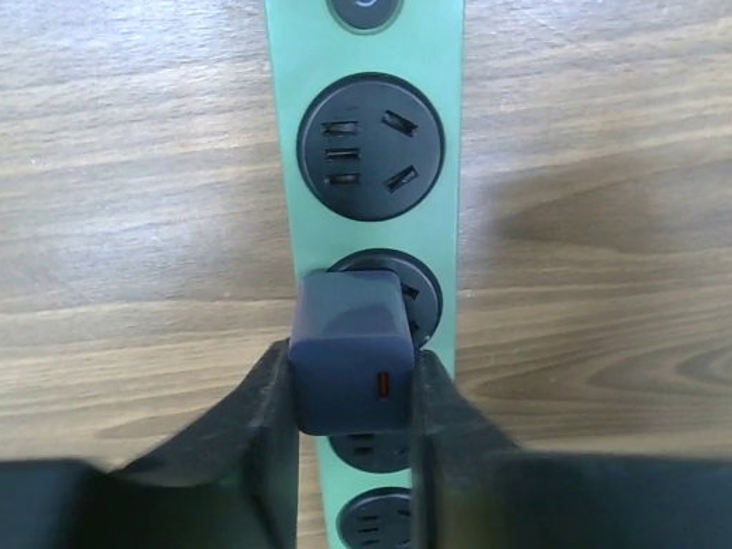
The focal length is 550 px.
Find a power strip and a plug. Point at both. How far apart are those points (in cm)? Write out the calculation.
Power strip: pixel (374, 20), depth ~ 11.9 cm
Plug: pixel (350, 345), depth ~ 12.2 cm
Offset in the image plane ~ 7.1 cm
Depth offset = 12.2 - 11.9 = 0.3 cm
Total distance = sqrt(offset in the image plane**2 + depth offset**2) = sqrt(7.1**2 + 0.3**2) = 7.1 cm
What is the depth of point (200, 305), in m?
0.186
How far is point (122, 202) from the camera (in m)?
0.168
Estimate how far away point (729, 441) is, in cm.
23.7
